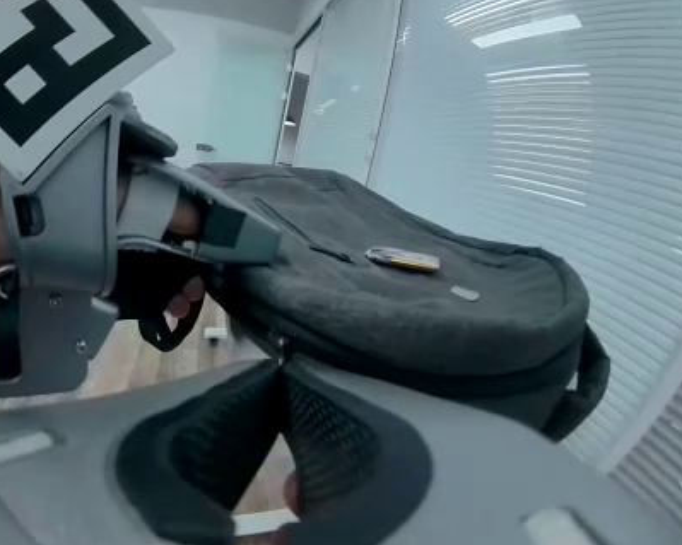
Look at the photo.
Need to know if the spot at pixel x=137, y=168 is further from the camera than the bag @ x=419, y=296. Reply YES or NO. NO
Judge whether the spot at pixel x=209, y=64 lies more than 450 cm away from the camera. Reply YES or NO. NO
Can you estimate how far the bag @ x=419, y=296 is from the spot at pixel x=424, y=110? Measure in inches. My estimate is 35 in.
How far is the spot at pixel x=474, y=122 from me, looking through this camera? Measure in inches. It's about 26 in away.
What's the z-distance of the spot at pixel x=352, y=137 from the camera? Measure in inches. Roughly 48 in.
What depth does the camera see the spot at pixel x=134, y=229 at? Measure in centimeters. I'd say 8 cm.
